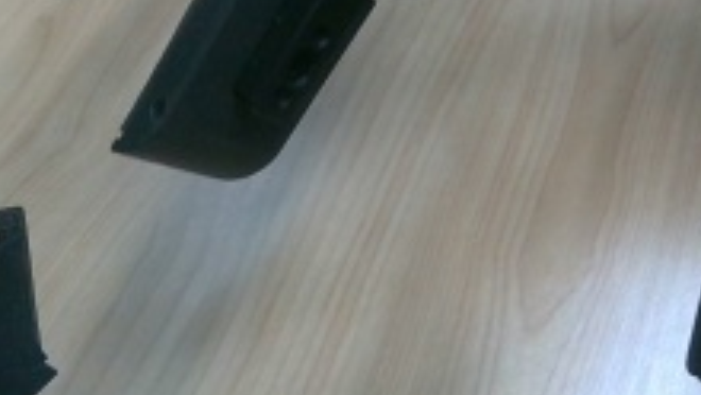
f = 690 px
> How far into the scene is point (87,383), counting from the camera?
About 21.0 cm from the camera.
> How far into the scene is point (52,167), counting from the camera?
About 25.0 cm from the camera.
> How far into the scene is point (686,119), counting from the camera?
About 26.2 cm from the camera.
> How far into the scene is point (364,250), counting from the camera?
About 23.4 cm from the camera.
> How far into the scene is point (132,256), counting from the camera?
About 23.2 cm from the camera.
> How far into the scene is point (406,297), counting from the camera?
About 22.6 cm from the camera.
